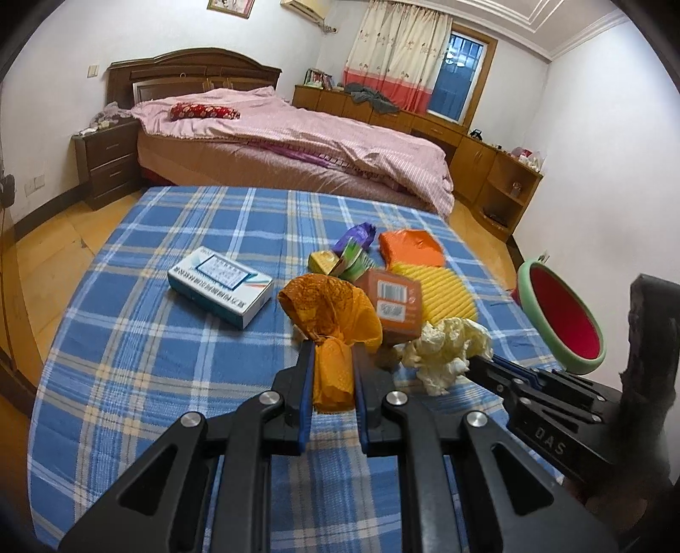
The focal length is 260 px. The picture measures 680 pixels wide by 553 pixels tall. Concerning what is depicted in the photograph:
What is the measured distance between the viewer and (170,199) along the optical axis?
32.7cm

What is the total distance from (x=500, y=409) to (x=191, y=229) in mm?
392

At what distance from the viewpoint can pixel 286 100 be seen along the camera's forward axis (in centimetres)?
287.5

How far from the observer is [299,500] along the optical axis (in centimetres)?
11.3

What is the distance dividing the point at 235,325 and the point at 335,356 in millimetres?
126

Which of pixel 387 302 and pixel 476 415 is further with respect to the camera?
pixel 387 302

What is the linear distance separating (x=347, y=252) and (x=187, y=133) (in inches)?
53.44

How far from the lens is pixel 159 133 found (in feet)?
3.503

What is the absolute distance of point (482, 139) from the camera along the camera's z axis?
8.516 feet

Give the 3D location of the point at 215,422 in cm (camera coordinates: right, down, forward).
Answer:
(-3.7, 4.2, 6.4)

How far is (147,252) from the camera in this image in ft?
0.771

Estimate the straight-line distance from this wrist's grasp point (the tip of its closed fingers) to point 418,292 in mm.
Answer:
84

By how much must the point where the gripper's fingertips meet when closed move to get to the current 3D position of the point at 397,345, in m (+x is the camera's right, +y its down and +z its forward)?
(0.046, 0.014, 0.061)

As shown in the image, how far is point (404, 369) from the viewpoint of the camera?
0.206 metres

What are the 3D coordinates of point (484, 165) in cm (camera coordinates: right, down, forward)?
(164.2, -128.4, 237.2)

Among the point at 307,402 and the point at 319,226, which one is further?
the point at 319,226

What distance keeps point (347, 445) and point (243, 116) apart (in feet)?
6.119

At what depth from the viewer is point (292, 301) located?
11.6cm

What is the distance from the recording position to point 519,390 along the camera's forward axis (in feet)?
0.380

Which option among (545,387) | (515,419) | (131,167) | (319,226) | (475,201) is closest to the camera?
(515,419)

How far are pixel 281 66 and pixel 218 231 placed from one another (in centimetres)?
337.2

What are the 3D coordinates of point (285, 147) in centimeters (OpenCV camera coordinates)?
(-21.2, -54.6, 96.1)

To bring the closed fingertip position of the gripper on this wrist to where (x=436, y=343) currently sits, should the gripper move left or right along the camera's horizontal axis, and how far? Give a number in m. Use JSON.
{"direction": "right", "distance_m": 0.069}

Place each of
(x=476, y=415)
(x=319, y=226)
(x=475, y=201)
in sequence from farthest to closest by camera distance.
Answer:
1. (x=475, y=201)
2. (x=319, y=226)
3. (x=476, y=415)

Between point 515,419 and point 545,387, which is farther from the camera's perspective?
point 545,387

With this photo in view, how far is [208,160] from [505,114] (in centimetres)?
341.7

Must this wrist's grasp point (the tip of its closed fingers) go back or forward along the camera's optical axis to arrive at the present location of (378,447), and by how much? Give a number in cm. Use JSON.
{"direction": "back", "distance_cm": 6.9}
